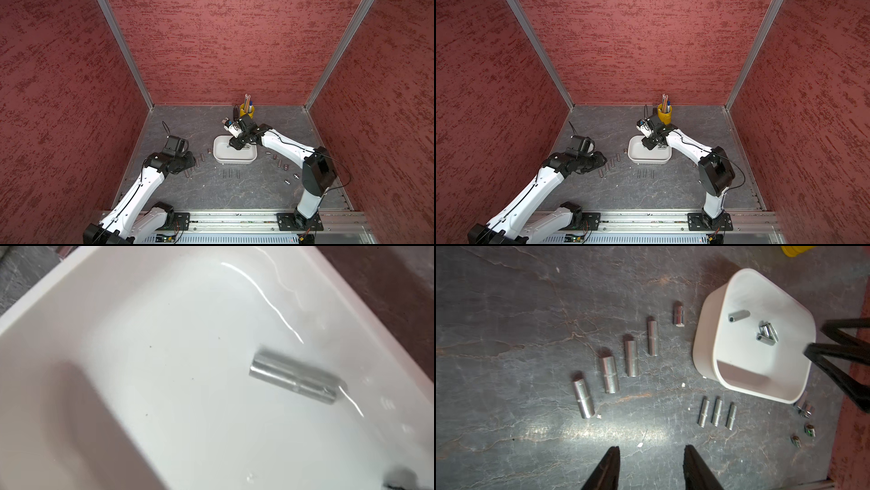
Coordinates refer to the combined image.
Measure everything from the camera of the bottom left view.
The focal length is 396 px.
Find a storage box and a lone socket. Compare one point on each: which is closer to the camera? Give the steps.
Storage box: at (42, 296), depth ≈ 16.2 cm
Lone socket: at (295, 378), depth ≈ 21.1 cm
Comparison: 16.2 < 21.1
Closer to the camera: storage box
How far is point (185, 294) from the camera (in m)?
0.22
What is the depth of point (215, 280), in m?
0.22
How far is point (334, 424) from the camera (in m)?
0.21
